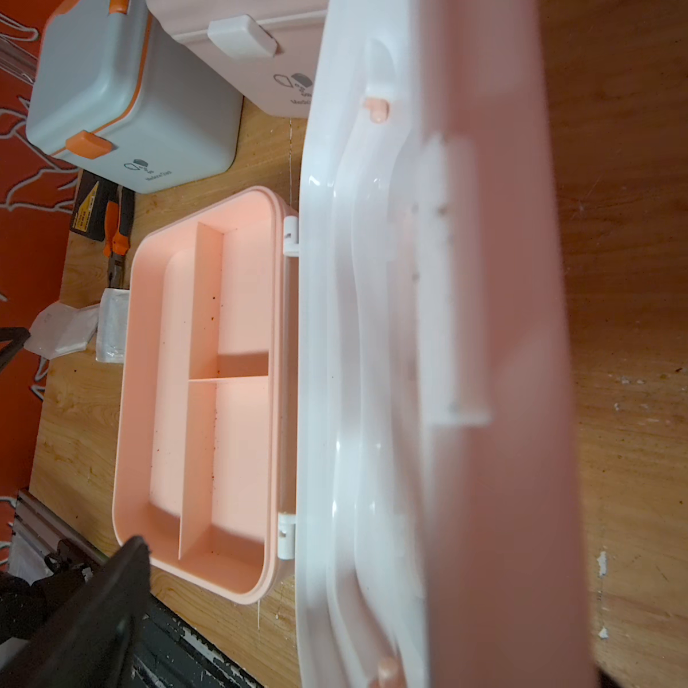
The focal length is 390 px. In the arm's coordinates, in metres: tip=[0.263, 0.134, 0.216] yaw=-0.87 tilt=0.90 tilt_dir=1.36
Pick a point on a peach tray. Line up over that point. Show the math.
Peach tray: pixel (206, 438)
Spot straight below the gripper: (490, 474)
Gap right in the image ≈ -0.154 m
Gap up in the image ≈ 0.020 m
Image right, in the arm's axes = (cos(yaw), sin(yaw)) = (cos(-0.87), sin(-0.87)) = (0.645, -0.764)
Image up, in the arm's axes = (-sin(yaw), cos(yaw)) = (0.764, 0.645)
Move = gap right * image right + gap up * image up = -0.154 * (0.645, -0.764) + 0.020 * (0.764, 0.645) = (-0.084, 0.131) m
Target = tip + move = (0.263, 0.134) + (-0.084, 0.131) = (0.179, 0.265) m
Distance to move = sqrt((-0.084)^2 + 0.131^2) = 0.156 m
Lined up to begin with (within 0.02 m)? 0.156 >= 0.02, so no
